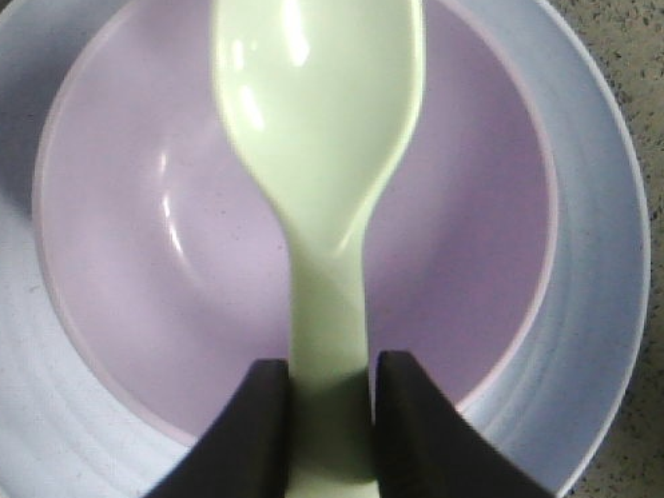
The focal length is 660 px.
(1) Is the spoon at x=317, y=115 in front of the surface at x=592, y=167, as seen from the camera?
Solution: yes
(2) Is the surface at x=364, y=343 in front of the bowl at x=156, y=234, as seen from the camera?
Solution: yes
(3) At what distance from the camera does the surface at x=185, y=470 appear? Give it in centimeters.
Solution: about 8.1 cm
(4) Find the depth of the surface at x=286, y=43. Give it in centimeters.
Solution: about 12.9 cm
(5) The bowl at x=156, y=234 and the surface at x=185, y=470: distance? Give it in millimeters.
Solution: about 141 mm
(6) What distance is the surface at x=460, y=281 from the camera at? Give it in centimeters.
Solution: about 20.7 cm
